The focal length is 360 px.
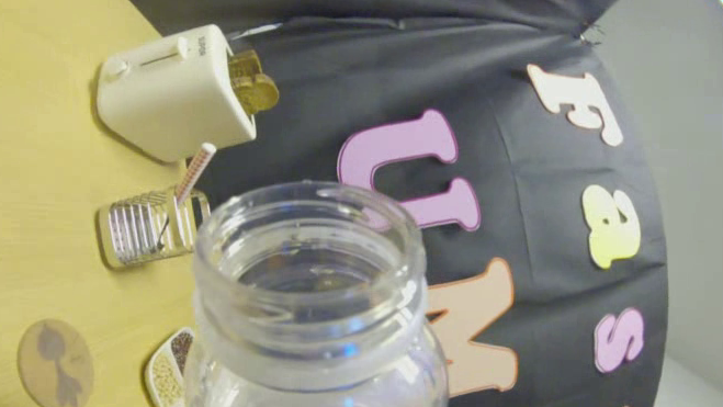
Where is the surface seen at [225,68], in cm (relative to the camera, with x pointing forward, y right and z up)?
(37.6, -15.0, 18.9)

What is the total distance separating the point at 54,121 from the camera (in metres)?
0.255

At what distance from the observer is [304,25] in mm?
886

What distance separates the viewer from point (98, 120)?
34.2cm

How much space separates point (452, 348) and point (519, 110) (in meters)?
0.722

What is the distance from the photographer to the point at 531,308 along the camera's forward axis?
75.3 cm

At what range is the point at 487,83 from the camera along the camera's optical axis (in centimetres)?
90.8

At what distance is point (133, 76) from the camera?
327 mm

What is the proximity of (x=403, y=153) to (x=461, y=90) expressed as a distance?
0.922 ft

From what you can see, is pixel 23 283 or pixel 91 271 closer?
pixel 23 283

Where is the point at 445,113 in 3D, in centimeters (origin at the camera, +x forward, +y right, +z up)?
(86.6, 21.1, 26.4)

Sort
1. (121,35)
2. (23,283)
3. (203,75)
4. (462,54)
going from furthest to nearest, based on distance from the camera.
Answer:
(462,54), (121,35), (203,75), (23,283)

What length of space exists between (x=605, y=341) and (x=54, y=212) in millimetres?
1155

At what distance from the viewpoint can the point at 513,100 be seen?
90.3 centimetres

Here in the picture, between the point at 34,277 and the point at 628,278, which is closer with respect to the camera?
the point at 34,277

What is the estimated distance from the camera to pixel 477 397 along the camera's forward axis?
0.686 metres

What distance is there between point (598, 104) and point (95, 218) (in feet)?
4.291

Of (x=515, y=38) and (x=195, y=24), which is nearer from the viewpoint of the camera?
(x=195, y=24)

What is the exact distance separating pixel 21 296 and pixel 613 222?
1.180 m

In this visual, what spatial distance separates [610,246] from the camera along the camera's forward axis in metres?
0.825

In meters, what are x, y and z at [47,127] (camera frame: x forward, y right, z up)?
(0.243, -0.292, 0.108)

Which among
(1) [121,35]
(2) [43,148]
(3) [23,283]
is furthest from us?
(1) [121,35]

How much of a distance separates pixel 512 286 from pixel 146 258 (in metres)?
0.737
